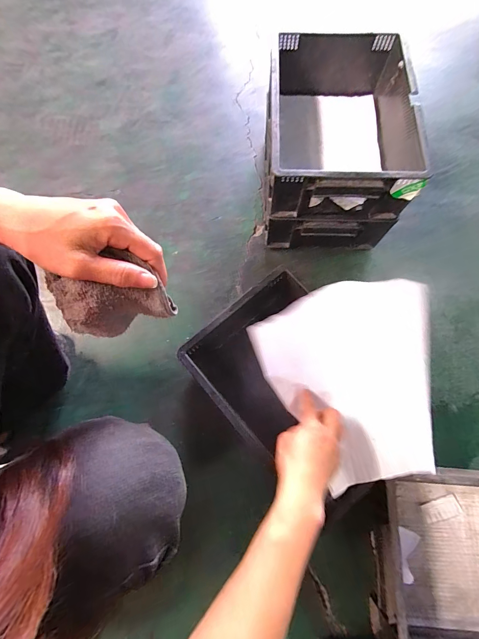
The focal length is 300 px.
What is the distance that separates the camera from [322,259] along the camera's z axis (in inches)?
26.48

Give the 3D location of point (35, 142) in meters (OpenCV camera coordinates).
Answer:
(-0.528, -0.458, 0.792)

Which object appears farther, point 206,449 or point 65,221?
point 206,449

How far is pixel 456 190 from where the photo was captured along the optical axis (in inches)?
28.85

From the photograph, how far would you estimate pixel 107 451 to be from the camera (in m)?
0.230

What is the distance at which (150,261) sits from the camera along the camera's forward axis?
0.842ft

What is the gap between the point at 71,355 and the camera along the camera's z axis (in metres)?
0.614

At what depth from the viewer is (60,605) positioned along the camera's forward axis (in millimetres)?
201

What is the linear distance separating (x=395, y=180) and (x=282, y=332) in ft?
1.059

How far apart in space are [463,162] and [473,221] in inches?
6.96

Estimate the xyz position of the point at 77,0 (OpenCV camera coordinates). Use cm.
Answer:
(-50.4, -99.1, 94.9)

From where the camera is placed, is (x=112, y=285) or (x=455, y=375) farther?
(x=455, y=375)

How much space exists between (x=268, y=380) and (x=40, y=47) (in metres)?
1.194

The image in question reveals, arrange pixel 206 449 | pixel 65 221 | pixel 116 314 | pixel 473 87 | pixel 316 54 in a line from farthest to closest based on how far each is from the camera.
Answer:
pixel 473 87 > pixel 316 54 > pixel 206 449 > pixel 116 314 > pixel 65 221

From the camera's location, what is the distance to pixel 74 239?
0.223 m

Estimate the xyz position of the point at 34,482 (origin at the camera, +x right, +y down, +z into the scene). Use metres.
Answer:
(-0.148, 0.118, 0.220)

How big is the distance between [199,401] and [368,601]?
16.14 inches

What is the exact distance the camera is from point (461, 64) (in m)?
0.890

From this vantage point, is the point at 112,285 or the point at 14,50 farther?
the point at 14,50

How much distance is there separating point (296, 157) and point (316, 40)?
0.214m

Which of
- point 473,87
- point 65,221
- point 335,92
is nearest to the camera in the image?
point 65,221

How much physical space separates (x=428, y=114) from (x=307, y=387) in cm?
84.0

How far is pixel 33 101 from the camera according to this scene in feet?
2.840
